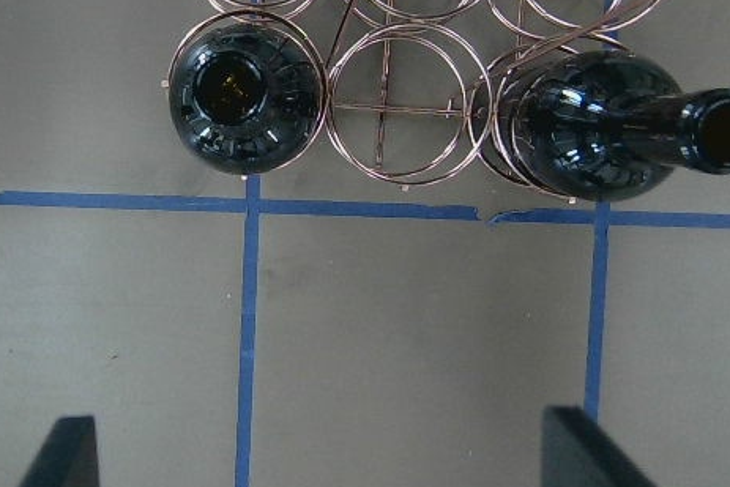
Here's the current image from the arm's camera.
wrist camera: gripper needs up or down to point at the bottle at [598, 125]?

up

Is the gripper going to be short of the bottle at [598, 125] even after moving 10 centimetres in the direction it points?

yes

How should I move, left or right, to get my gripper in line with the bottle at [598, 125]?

right

